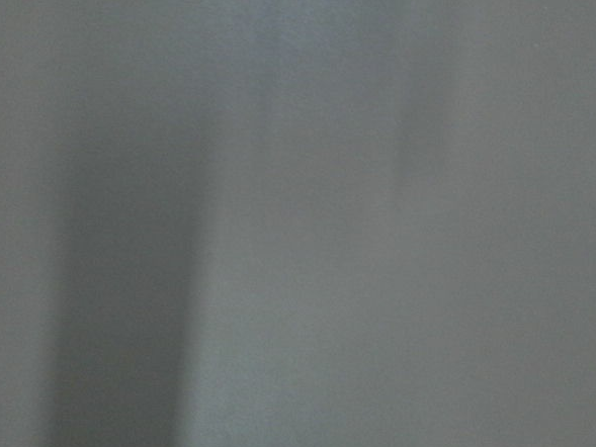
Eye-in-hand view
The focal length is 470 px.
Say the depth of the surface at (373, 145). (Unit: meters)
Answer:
0.333
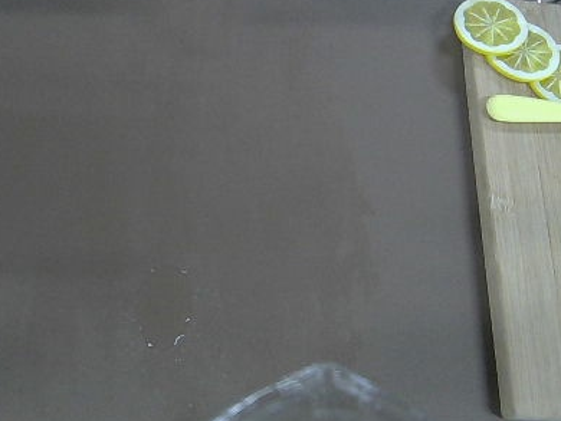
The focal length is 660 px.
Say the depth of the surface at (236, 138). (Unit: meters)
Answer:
0.487
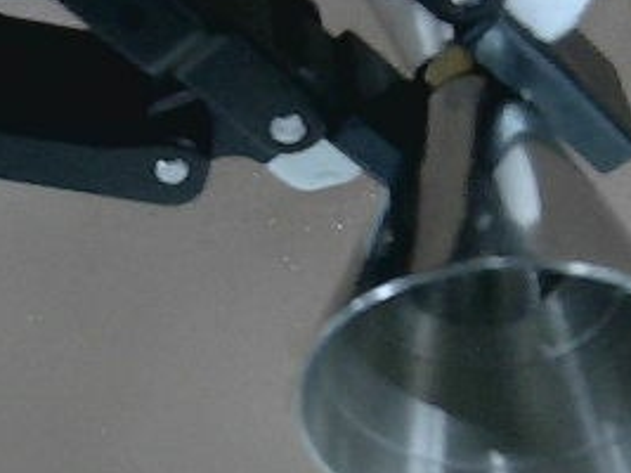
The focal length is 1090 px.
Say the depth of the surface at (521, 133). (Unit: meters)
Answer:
0.142
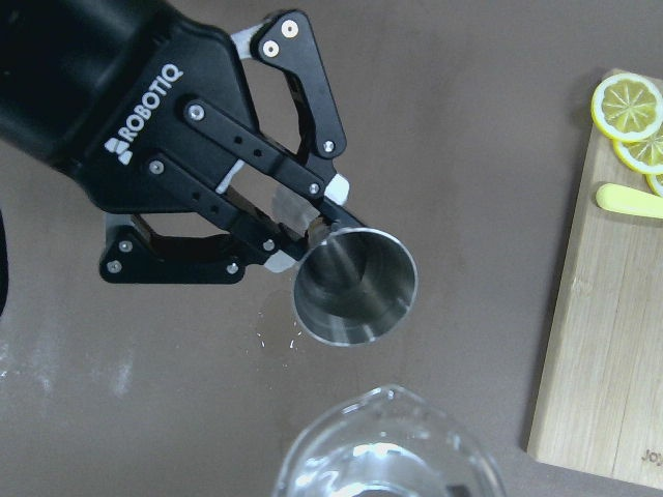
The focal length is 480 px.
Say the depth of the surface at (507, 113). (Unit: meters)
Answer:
0.410
